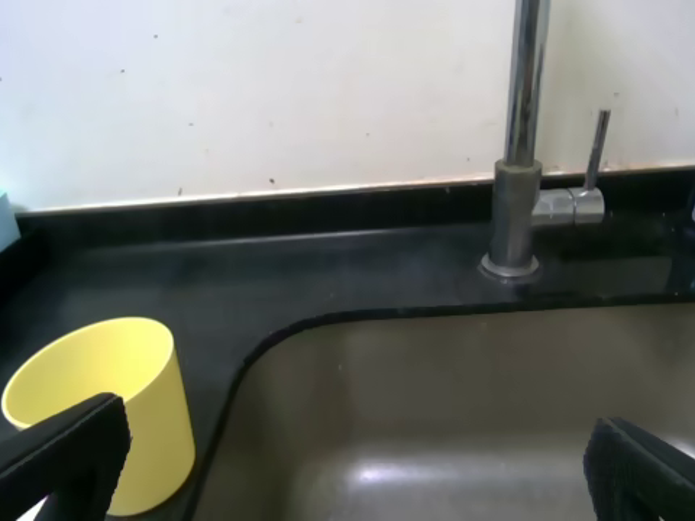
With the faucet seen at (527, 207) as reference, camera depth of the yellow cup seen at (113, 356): closer.
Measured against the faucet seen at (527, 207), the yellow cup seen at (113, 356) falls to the left in the image.
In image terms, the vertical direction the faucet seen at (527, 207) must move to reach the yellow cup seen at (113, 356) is down.
